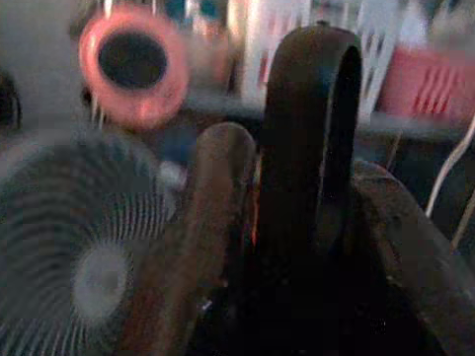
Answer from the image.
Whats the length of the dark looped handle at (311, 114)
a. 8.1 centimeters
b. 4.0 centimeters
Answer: b.
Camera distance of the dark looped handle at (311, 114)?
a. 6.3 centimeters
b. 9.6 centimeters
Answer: a.
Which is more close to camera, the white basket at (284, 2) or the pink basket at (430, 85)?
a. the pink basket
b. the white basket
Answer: b.
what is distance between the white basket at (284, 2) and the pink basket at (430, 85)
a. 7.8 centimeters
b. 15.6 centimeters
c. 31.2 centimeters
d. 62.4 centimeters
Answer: c.
